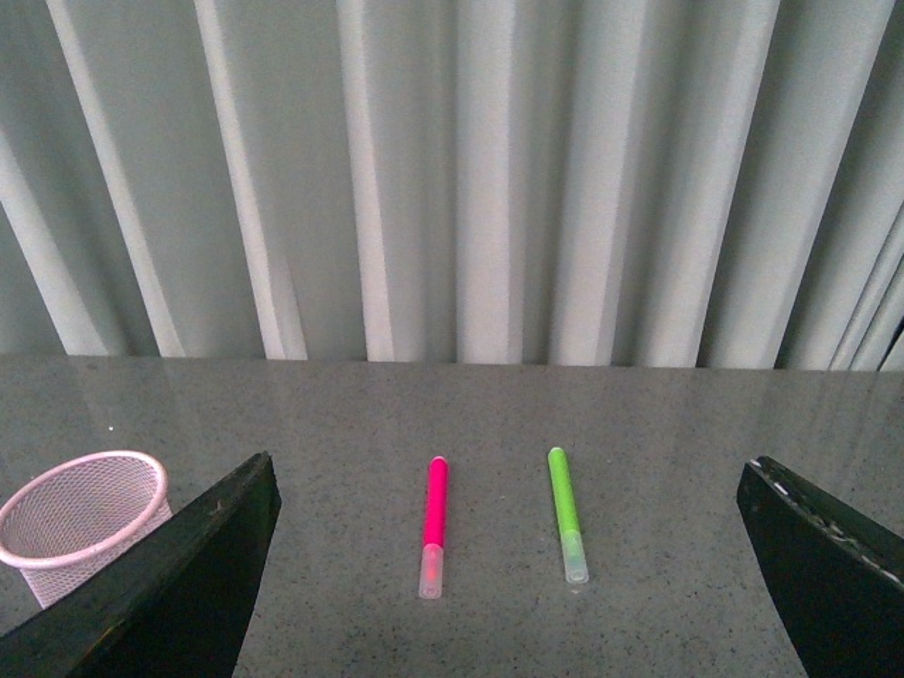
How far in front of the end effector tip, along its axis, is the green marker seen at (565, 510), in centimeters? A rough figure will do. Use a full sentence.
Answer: In the pointing direction, the distance still to close between the jaws and the green marker seen at (565, 510) is 24 cm.
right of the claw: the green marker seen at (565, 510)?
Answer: yes
